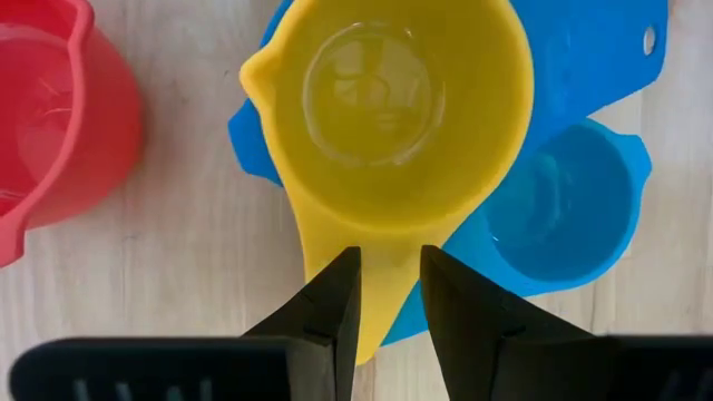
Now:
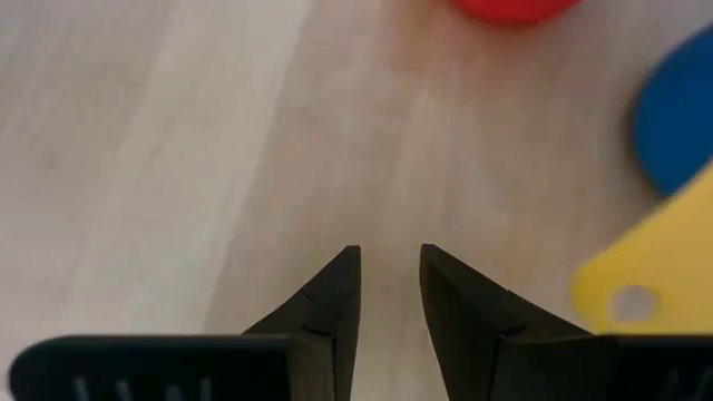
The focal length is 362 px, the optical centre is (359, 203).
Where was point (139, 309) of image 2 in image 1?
out of view
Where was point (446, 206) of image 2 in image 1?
out of view
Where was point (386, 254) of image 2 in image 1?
out of view
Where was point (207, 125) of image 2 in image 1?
out of view
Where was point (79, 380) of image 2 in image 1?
on the gripper
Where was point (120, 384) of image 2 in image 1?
on the gripper
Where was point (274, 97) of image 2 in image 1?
out of view
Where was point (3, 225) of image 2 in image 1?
out of view
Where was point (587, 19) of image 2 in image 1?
[155, 184]
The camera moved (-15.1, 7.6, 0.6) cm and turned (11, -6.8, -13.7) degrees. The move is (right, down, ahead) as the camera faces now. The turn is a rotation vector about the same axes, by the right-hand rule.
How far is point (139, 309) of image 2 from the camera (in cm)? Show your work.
Match in image 1: out of view, so can't triangulate
Depth: about 11.6 cm
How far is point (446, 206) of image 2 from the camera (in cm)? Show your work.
Match in image 1: out of view, so can't triangulate
Depth: about 12.7 cm
